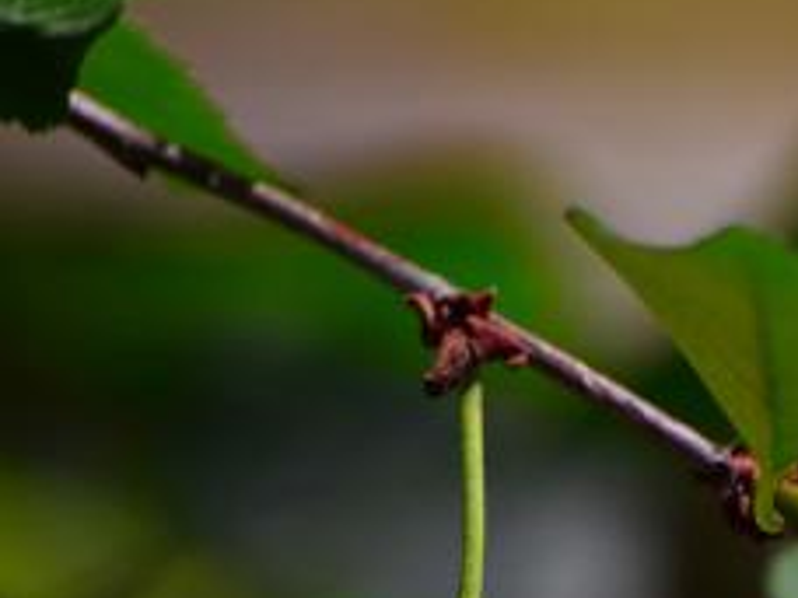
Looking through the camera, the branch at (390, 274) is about 11.7 inches away.
